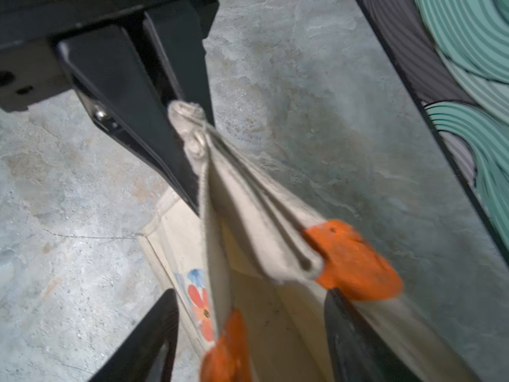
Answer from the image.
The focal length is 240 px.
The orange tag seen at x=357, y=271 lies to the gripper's right.
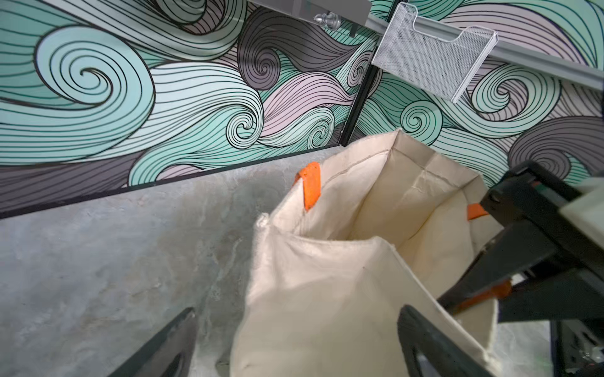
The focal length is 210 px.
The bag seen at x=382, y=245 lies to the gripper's right.
